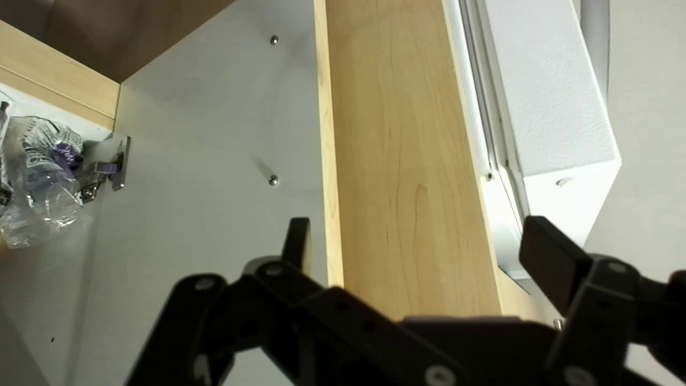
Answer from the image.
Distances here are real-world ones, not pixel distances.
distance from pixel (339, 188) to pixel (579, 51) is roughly 21.5 cm
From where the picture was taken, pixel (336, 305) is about 9.2 cm away.
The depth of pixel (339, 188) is 32.7 cm.
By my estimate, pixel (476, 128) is 31.9 cm from the camera.
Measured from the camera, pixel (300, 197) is 27.2 cm away.
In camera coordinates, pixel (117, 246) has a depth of 39.4 cm.
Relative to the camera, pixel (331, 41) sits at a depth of 37.8 cm.
